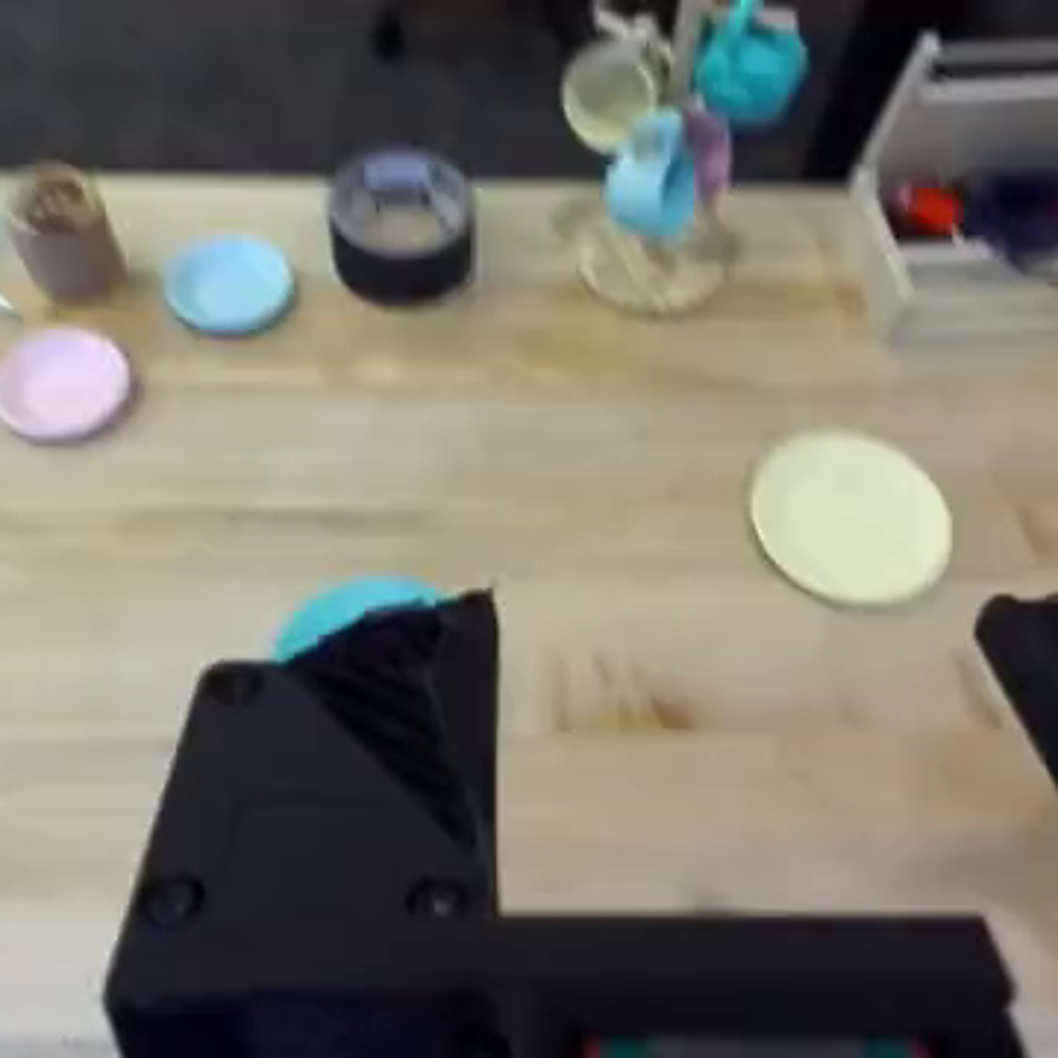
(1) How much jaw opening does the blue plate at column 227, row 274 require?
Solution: Approx. 80 mm
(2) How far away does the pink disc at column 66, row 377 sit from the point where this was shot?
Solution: Approx. 648 mm
